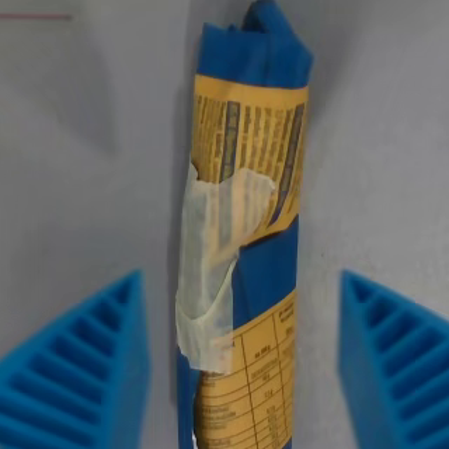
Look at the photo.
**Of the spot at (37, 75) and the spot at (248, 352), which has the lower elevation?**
spot at (37, 75)

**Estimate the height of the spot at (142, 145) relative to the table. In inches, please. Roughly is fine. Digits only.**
0

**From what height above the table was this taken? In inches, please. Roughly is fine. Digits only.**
9

